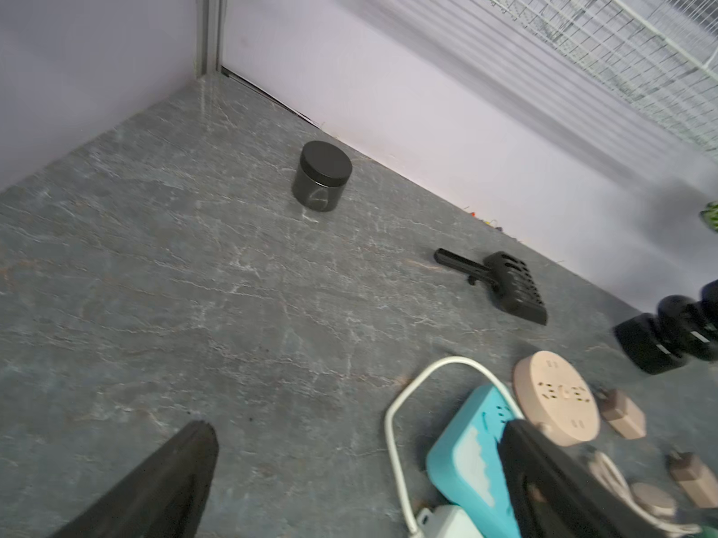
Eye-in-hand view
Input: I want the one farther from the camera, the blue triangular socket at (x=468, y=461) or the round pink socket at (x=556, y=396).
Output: The round pink socket is the more distant one.
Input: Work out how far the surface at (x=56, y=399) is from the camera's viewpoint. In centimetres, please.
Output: Somewhere near 20.7 centimetres.
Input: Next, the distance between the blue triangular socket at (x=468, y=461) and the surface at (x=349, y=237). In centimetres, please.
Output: approx 26.7 centimetres
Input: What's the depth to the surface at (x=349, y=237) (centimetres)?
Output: Roughly 41.2 centimetres from the viewpoint.
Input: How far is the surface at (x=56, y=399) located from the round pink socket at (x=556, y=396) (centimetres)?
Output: About 47.7 centimetres apart.
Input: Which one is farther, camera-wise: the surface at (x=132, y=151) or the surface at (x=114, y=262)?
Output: I think the surface at (x=132, y=151).
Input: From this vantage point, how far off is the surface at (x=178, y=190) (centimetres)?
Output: About 34.0 centimetres from the camera.
